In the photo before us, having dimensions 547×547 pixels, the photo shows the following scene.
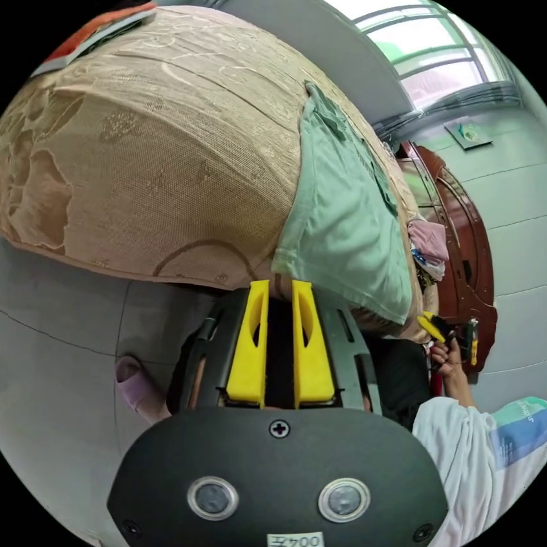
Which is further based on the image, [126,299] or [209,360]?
[126,299]

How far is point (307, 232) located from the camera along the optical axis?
210 millimetres

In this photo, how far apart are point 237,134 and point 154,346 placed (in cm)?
68.1

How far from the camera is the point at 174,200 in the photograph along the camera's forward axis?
0.142 meters

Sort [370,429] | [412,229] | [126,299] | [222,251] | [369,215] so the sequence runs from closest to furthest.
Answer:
1. [370,429]
2. [222,251]
3. [369,215]
4. [126,299]
5. [412,229]

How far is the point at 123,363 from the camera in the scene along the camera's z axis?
0.432 m

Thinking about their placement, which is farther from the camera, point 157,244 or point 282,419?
point 157,244

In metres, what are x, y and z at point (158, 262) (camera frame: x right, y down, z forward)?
(-0.133, -0.014, 0.187)

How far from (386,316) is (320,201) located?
0.402 metres

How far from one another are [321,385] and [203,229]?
6.58 inches

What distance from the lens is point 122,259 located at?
16.3cm

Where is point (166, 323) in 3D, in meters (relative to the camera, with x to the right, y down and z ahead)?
(-0.398, 0.179, 0.592)

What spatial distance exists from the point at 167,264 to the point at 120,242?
6.2 centimetres

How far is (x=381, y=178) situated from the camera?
25.03 inches

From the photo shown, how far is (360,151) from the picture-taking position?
0.538m

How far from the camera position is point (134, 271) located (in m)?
0.185

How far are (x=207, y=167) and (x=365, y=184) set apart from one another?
0.447 metres

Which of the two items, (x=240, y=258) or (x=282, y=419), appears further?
(x=240, y=258)

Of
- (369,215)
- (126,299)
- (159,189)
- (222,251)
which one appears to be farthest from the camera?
(126,299)

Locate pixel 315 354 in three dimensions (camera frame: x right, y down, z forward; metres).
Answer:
(0.018, 0.035, 0.073)

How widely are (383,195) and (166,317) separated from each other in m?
0.929

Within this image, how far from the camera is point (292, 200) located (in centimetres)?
19.2

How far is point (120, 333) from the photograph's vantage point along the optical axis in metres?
0.465
